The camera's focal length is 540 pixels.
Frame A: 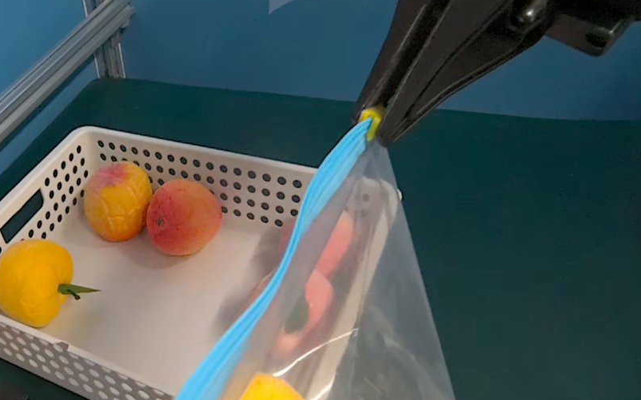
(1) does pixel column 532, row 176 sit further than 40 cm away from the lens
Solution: Yes
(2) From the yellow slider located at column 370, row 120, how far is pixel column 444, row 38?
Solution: ~3.8 cm
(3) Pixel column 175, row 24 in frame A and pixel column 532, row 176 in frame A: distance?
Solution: 46.6 cm
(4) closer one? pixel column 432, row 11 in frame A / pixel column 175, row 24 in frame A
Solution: Going with pixel column 432, row 11 in frame A.
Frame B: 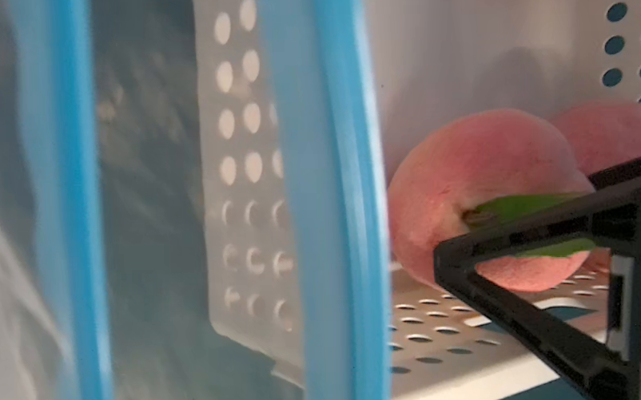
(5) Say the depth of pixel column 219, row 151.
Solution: It's about 19.3 cm away.
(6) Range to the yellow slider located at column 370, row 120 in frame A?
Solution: Somewhere near 22.5 cm.
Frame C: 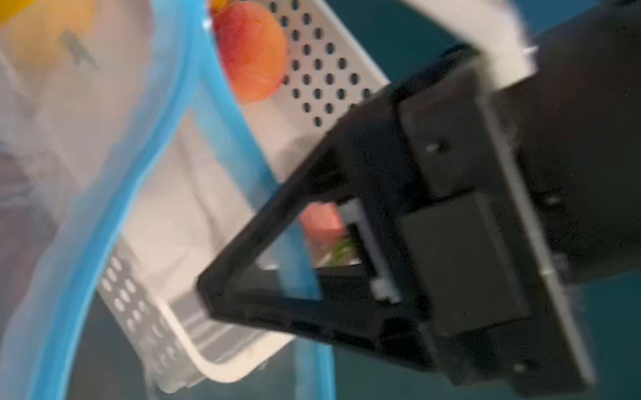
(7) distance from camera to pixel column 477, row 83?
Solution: 13.9 cm, roughly.
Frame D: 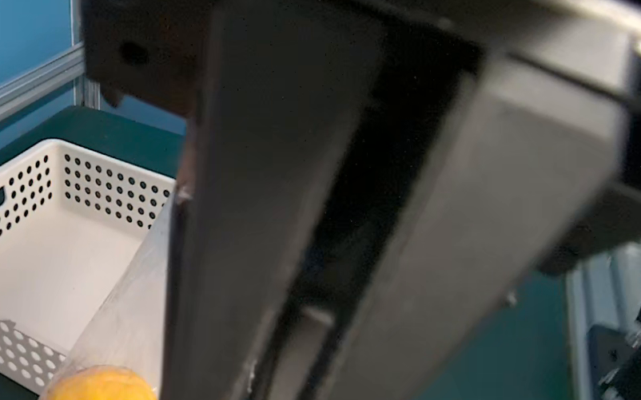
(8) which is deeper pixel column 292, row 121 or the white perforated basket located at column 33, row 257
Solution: The white perforated basket located at column 33, row 257 lies farther out.
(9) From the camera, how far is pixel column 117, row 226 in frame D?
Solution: I'd estimate 57.3 cm.
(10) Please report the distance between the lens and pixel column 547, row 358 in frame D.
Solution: Approximately 59.0 cm.
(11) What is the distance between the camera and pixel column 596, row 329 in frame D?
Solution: It's 62.3 cm away.
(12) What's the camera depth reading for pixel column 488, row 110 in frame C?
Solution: It's roughly 14.1 cm from the lens.
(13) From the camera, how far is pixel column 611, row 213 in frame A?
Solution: About 61.7 cm.
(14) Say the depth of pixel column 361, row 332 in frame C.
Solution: That's 17.5 cm.
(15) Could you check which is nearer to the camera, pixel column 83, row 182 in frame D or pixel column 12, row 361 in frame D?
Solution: It's pixel column 12, row 361 in frame D.
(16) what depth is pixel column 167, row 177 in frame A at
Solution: 54.8 cm from the camera.
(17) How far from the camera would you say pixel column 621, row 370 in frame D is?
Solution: Its depth is about 53.2 cm.
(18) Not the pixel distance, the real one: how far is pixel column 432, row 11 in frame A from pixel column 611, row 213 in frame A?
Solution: Around 43.7 cm, point to point.
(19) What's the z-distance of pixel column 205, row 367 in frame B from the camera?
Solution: It's roughly 20.9 cm from the lens.
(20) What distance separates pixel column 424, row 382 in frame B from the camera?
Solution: It's about 18.0 cm away.
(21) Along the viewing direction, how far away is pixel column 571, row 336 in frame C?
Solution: It's roughly 14.5 cm from the lens.
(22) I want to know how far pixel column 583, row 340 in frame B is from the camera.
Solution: Depth: 18.7 cm.
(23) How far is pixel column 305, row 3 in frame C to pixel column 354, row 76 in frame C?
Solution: I'd say 6.3 cm.
